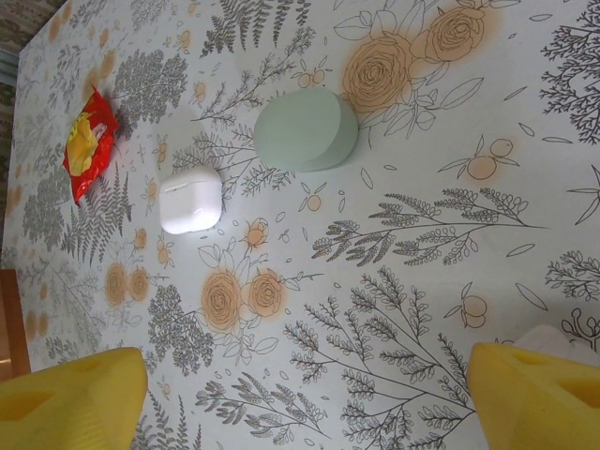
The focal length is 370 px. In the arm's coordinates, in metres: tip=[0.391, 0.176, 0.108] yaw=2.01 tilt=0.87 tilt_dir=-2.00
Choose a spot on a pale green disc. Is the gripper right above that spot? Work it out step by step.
Pale green disc: at (308, 127)
Going straight down, the gripper lands at: (430, 330)
Error right in the image ≈ -0.045 m
Error up in the image ≈ 0.102 m
Image right, in the arm's axes = (cos(yaw), sin(yaw)) = (cos(2.01), sin(2.01)) = (-0.425, 0.905)
Image up, in the arm's axes = (-sin(yaw), cos(yaw)) = (-0.905, -0.425)
Move = error right × image right + error up × image up = -0.045 × (-0.425, 0.905) + 0.102 × (-0.905, -0.425) = (-0.073, -0.084) m
New position = tip + move = (0.391, 0.176) + (-0.073, -0.084) = (0.318, 0.092) m
Length of the move = √((-0.073)² + (-0.084)²) = 0.111 m
Lined up (within 0.02 m)? 0.111 ≥ 0.02, so no
